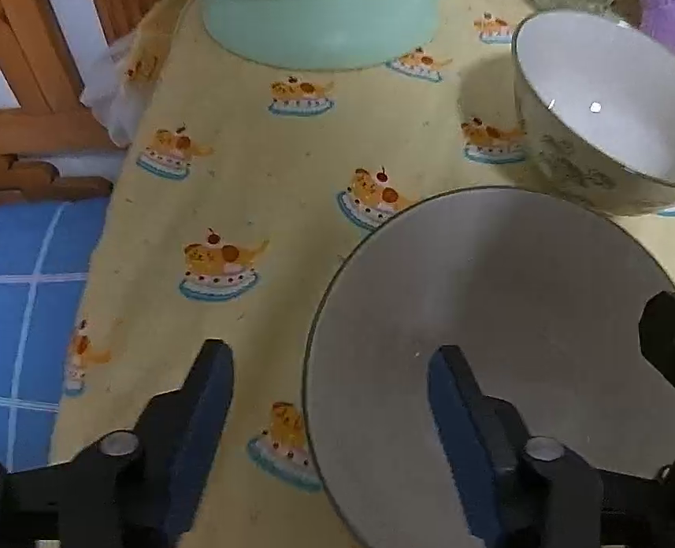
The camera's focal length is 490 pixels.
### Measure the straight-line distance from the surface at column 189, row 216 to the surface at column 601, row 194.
0.189 meters

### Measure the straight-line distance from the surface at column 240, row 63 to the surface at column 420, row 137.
0.123 meters

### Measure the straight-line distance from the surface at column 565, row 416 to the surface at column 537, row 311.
0.038 meters

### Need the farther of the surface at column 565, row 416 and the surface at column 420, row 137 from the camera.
the surface at column 420, row 137

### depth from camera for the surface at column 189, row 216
0.222 meters

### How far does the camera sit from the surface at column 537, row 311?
0.158 meters

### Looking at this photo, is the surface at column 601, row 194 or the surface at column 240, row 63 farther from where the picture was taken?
the surface at column 240, row 63

